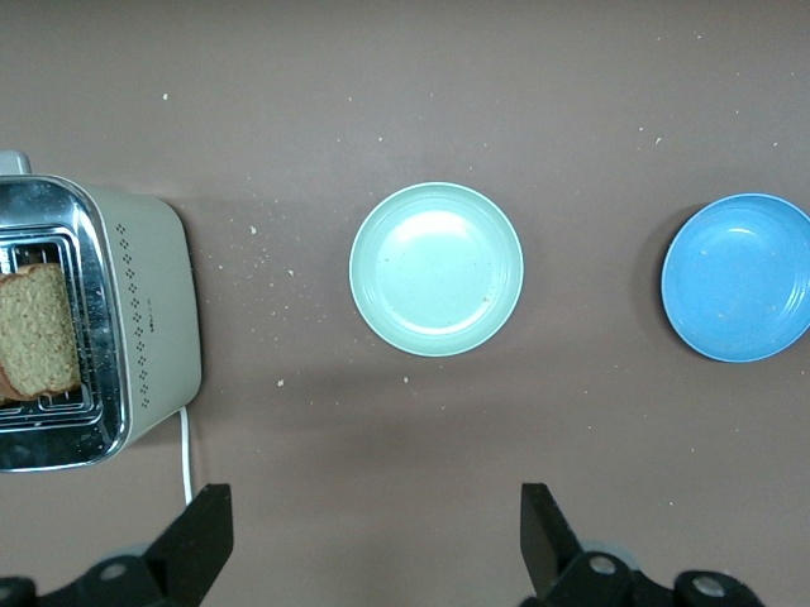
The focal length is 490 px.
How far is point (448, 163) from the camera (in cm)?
57.3
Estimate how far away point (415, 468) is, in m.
0.615
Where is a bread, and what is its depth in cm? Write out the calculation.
Location: (38, 335)
Endpoints: (39, 264), (39, 395)
Apparent size = 395 − 264 = 131 px
True size ≈ 10.6 cm
Distance = focal length × true size ÷ apparent size = 490 × 10.6 ÷ 131 = 39.6 cm
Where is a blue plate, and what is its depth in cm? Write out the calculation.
Location: (735, 278)
Endpoints: (735, 195), (735, 362)
Apparent size = 362 − 195 = 167 px
True size ≈ 19.8 cm
Distance = focal length × true size ÷ apparent size = 490 × 19.8 ÷ 167 = 58.1 cm
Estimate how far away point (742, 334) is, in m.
0.592
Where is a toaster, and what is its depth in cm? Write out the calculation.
Location: (119, 247)
Endpoints: (100, 187), (100, 460)
Apparent size = 460 − 187 = 273 px
True size ≈ 23.8 cm
Distance = focal length × true size ÷ apparent size = 490 × 23.8 ÷ 273 = 42.7 cm
